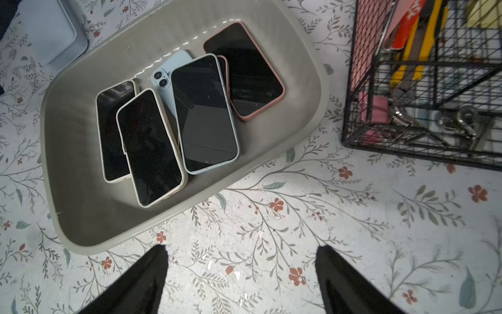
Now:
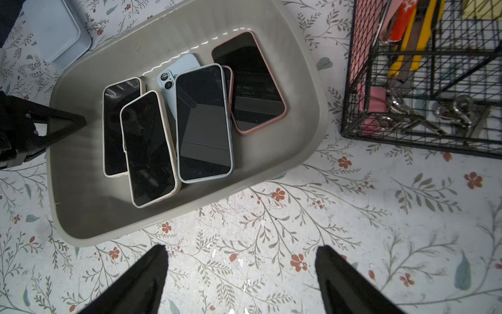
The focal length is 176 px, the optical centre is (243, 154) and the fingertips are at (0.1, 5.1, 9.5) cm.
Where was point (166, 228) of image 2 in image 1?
[161, 237]
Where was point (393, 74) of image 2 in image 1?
[395, 83]
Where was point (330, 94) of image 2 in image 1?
[330, 101]
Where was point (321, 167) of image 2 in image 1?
[321, 177]
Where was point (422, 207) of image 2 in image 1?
[425, 221]
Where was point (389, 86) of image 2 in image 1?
[392, 95]
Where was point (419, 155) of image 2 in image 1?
[422, 167]
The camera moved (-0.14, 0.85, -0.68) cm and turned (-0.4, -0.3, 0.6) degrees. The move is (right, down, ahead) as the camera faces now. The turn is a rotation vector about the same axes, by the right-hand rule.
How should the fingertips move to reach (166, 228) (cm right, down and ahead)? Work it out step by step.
Same point in image 1: (161, 237)
Lens distortion: small
Without the rotation = (161, 237) rotated by (0.4, 0.3, -0.6) degrees = (163, 236)
Disparity in y = 236 - 228 = 8 px, too small to triangulate
Depth by eye ~ 24.9 cm
Right of the camera ~ -10.8 cm
Down from the camera ~ 9.8 cm
Offset = (right, down, depth) - fingertips = (-10.8, 9.8, 24.9) - (0.1, 5.1, 9.5) = (-10.9, 4.7, 15.4) cm
Between the fingers? no
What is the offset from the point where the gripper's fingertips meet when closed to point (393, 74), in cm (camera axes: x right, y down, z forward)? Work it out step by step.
Same point in image 1: (395, 83)
Lens distortion: small
Without the rotation = (395, 83) rotated by (0.4, 0.3, -0.6) degrees = (396, 80)
Disparity in y = 80 - 74 = 6 px, too small to triangulate
Depth by eye ~ 21.9 cm
Right of the camera ~ 18.8 cm
Down from the camera ~ -9.2 cm
Offset = (right, down, depth) - fingertips = (18.8, -9.2, 21.9) - (0.1, 5.1, 9.5) = (18.7, -14.3, 12.4) cm
Between the fingers? no
